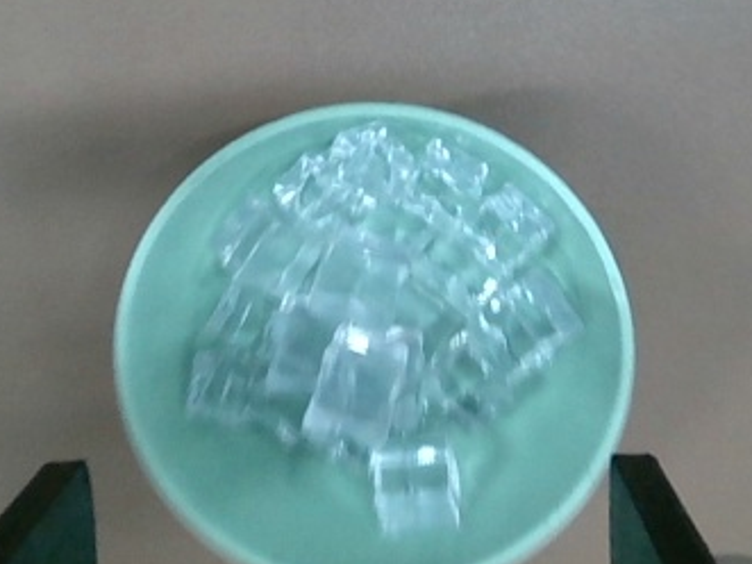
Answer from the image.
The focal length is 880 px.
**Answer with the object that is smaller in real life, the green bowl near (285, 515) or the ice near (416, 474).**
ice

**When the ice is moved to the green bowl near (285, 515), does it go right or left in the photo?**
left

